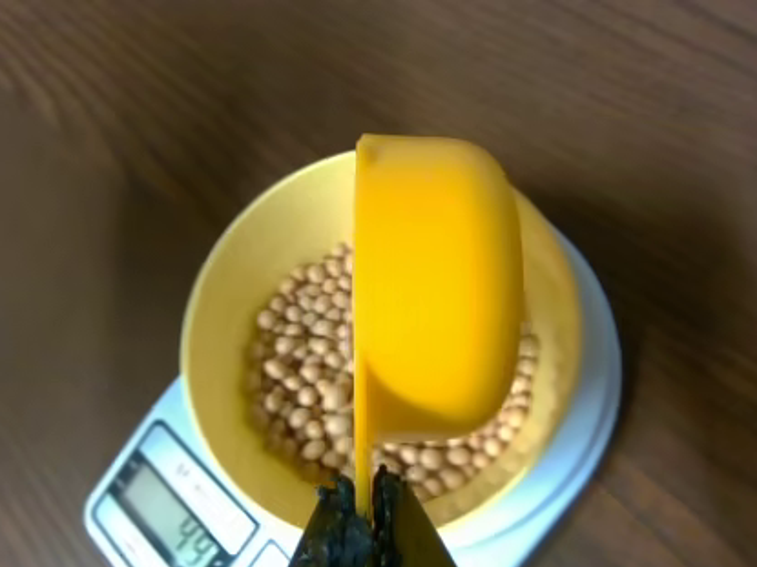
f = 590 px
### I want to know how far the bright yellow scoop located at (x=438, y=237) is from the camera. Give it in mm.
101 mm

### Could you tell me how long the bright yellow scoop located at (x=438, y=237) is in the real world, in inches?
2.2 in

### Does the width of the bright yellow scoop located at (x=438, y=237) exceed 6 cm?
nope

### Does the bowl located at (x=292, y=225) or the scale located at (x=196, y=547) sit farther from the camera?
the scale

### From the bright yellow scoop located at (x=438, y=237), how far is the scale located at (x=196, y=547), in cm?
19.0 cm

